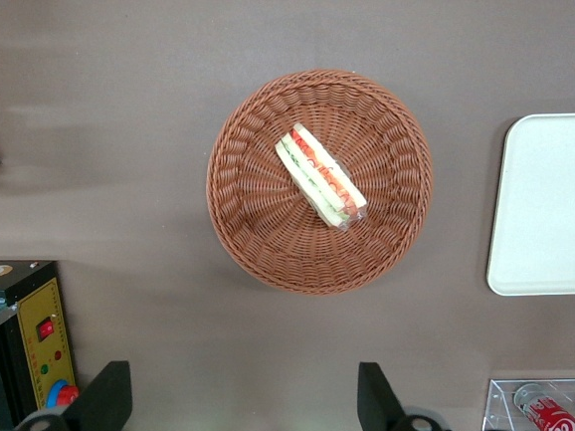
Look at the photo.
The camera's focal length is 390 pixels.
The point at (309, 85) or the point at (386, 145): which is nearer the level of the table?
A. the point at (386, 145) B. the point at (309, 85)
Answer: A. the point at (386, 145)
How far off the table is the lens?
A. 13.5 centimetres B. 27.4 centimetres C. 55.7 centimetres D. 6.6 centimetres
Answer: C. 55.7 centimetres
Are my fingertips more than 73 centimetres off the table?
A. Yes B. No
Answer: B. No
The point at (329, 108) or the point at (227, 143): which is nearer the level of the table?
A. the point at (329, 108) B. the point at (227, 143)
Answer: A. the point at (329, 108)
